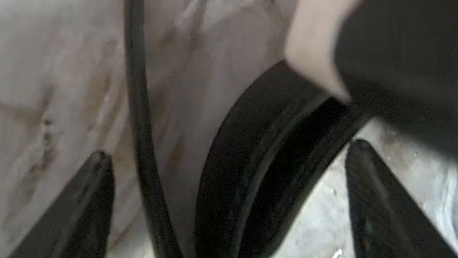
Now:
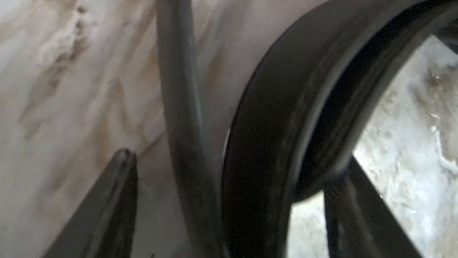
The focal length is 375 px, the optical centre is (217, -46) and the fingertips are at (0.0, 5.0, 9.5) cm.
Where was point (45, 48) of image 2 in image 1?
[19, 162]
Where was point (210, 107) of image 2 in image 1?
[174, 193]
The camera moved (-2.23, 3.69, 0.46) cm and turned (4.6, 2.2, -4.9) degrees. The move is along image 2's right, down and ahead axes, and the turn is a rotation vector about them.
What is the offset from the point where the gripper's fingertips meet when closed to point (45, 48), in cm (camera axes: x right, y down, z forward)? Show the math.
Same point in image 1: (19, 162)
Lens distortion: small
Corrected for the turn = (19, 162) rotated by (-4.6, -2.2, 4.9) degrees = (-30, 189)
Disparity in y = 189 − 48 = 141 px
Pixels from centre = 189 − (-46) = 235 px
Depth = (focal length × move down − pixels from centre × move ahead) ÷ disparity = (375 × 3.69 − 235 × 0.46) ÷ 141 = (1383.75 − 108.1) ÷ 141 = 1275.65 ÷ 141 = 9.0 cm
Right of the camera ≈ -4.1 cm
Down from the camera ≈ 2.1 cm
Offset = (right, down, depth) − fingertips = (-4.1, 2.1, 9.0) − (0.0, 5.0, 9.5) = (-4.1, -2.9, -0.5) cm
Would closing now pinch that exact spot? no
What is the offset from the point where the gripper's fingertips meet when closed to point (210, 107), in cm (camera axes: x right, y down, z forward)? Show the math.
Same point in image 1: (174, 193)
Lens distortion: small
Corrected for the turn = (174, 193) rotated by (-4.6, -2.2, 4.9) degrees = (134, 234)
Disparity in y = 234 − 107 = 127 px
Pixels from centre = 234 − (-46) = 280 px
Depth = (focal length × move down − pixels from centre × move ahead) ÷ disparity = (375 × 3.69 − 280 × 0.46) ÷ 127 = (1383.75 − 128.8) ÷ 127 = 1254.95 ÷ 127 = 9.9 cm
Right of the camera ≈ -0.2 cm
Down from the camera ≈ 3.8 cm
Offset = (right, down, depth) − fingertips = (-0.2, 3.8, 9.9) − (0.0, 5.0, 9.5) = (-0.2, -1.2, 0.4) cm
Would closing now pinch that exact spot? maybe
